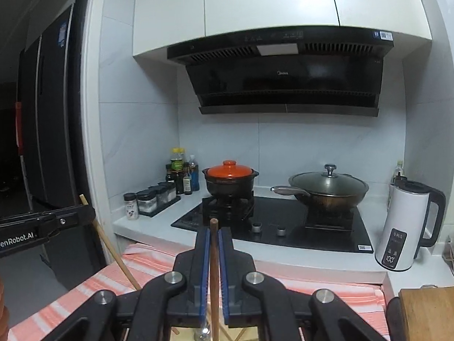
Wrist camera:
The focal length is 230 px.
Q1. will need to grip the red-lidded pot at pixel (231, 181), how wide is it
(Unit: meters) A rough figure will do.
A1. approx. 0.20 meters

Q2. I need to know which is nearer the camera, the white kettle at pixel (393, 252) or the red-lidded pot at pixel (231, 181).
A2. the white kettle

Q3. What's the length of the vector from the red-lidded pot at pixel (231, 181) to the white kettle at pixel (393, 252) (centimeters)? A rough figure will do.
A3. approx. 64 centimeters

